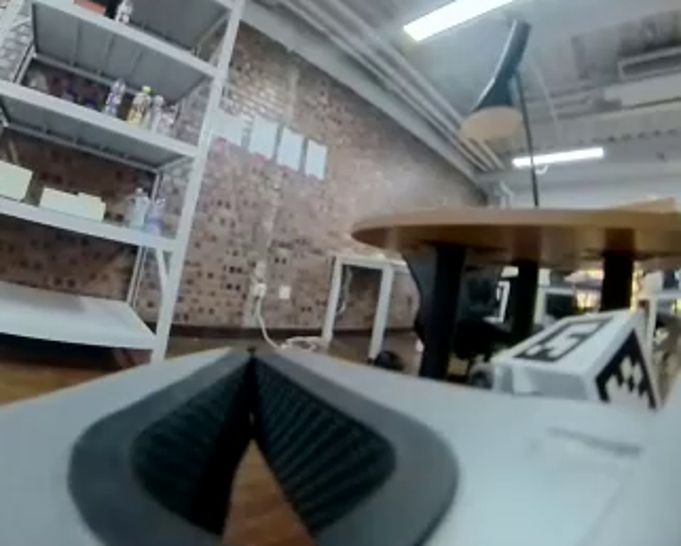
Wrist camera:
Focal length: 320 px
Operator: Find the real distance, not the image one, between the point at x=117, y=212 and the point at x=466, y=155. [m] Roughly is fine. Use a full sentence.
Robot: The segment joining the point at x=117, y=212 and the point at x=466, y=155 has a length of 4.35 meters.
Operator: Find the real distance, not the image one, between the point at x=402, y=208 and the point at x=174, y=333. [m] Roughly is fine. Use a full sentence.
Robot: The segment joining the point at x=402, y=208 and the point at x=174, y=333 has a length of 2.51 meters.
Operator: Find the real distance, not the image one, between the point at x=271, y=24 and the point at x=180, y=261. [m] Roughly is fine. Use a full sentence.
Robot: The segment joining the point at x=271, y=24 and the point at x=180, y=261 has a length of 2.03 meters.
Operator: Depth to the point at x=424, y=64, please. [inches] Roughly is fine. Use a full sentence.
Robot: Along the camera's viewing axis, the point at x=424, y=64 is 114 inches out.
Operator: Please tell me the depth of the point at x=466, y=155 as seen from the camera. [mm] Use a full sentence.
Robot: Measured from the camera, the point at x=466, y=155 is 4322 millimeters away.
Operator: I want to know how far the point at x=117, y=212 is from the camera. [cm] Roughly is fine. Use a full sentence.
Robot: The estimated depth of the point at x=117, y=212 from the camera is 138 centimeters.
